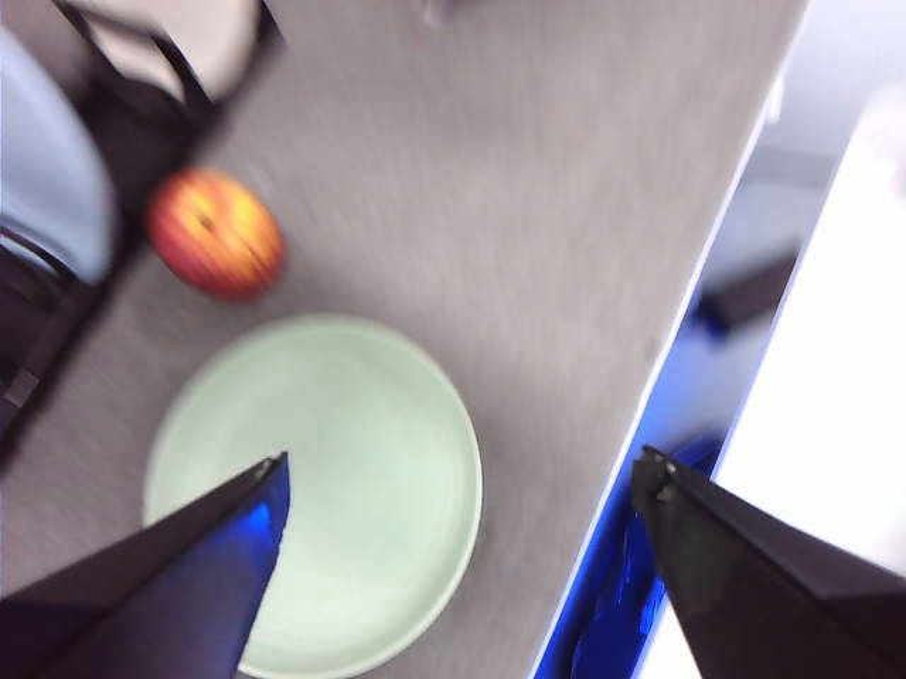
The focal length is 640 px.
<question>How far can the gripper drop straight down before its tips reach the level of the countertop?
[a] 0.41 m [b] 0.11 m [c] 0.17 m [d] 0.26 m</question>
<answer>d</answer>
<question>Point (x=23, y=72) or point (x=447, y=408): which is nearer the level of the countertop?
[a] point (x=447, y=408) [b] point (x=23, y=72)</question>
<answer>a</answer>
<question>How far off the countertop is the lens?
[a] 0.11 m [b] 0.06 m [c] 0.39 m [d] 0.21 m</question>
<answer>c</answer>
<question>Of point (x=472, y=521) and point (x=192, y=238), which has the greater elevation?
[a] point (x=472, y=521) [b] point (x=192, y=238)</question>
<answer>b</answer>
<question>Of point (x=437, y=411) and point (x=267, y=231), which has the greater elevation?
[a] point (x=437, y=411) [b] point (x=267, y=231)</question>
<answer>b</answer>
